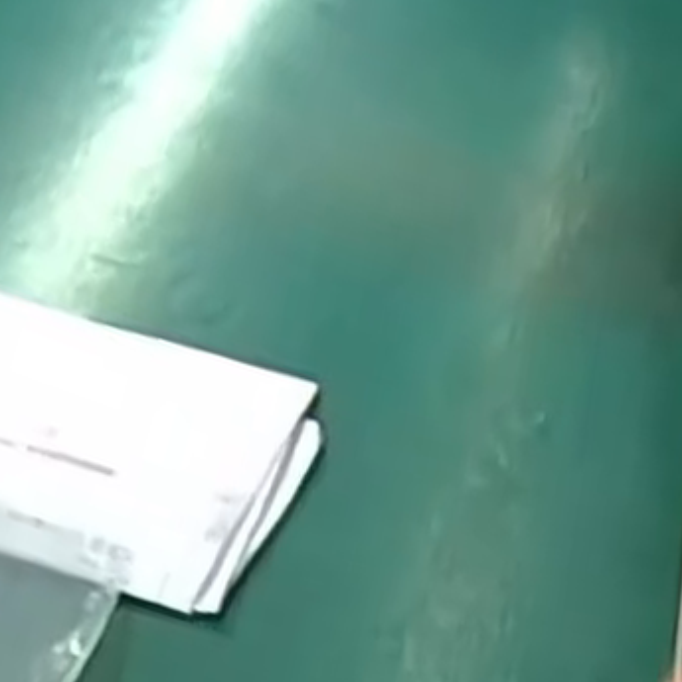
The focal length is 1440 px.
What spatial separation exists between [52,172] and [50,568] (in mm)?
162

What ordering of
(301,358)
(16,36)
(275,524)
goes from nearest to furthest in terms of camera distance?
(275,524)
(301,358)
(16,36)

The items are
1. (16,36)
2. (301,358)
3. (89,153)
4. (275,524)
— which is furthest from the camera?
(16,36)

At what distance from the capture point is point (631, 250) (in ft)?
1.423

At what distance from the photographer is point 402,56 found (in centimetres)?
52.3

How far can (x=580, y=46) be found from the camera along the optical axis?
1.723 ft

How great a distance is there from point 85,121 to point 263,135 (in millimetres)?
61

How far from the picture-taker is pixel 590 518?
0.370m

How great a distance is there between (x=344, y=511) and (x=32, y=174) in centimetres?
17.5

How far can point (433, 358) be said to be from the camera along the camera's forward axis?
0.407 m

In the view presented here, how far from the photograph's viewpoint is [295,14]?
53.9cm

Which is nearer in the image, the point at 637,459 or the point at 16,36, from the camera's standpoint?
the point at 637,459

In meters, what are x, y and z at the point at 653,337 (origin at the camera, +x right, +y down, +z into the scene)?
(0.089, -0.001, 0.410)

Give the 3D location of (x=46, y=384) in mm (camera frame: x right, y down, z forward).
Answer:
(-78, 11, 391)

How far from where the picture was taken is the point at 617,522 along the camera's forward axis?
0.370 m

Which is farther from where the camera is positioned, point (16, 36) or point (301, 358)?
point (16, 36)

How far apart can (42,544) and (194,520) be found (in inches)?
1.44

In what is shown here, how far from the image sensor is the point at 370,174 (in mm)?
464

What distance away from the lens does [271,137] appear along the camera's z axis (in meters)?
0.489

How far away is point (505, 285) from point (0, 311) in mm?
143

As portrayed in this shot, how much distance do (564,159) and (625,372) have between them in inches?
3.88

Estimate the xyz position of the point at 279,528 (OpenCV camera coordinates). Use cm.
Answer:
(-1.5, 4.6, 36.5)
